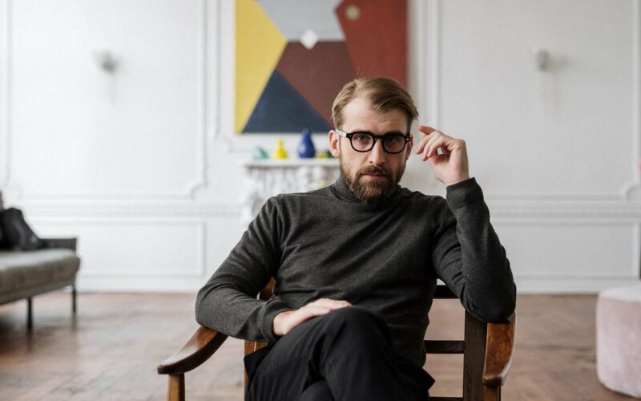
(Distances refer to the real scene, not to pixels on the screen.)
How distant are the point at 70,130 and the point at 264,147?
182 cm

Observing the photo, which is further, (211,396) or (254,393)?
(211,396)

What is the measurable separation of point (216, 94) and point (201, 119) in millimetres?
269

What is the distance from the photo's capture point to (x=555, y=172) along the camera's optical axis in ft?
18.1

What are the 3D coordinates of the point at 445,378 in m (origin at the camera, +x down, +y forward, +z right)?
(0.85, 2.87, 0.59)

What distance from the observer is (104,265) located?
557 cm

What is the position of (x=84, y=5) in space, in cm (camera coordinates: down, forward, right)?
(-181, 561, -219)

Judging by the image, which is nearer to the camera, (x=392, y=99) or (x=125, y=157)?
(x=392, y=99)

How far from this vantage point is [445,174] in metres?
1.32

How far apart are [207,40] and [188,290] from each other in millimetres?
2313

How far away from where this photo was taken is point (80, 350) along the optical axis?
3.34 metres

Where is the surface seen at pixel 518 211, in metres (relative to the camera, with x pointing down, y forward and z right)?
(0.10, 5.49, 1.79)

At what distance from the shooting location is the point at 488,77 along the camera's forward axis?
555cm

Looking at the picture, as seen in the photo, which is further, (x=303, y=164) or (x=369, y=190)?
(x=303, y=164)

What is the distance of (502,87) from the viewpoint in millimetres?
5539

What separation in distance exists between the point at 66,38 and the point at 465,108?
3.75m

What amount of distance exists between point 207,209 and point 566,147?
3.34 metres

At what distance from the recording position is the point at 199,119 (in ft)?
18.3

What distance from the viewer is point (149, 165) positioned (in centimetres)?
558

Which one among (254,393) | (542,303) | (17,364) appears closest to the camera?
(254,393)

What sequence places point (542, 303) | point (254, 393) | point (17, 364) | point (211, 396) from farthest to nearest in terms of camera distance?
1. point (542, 303)
2. point (17, 364)
3. point (211, 396)
4. point (254, 393)

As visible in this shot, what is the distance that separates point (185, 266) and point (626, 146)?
419 centimetres

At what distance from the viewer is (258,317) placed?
122 centimetres
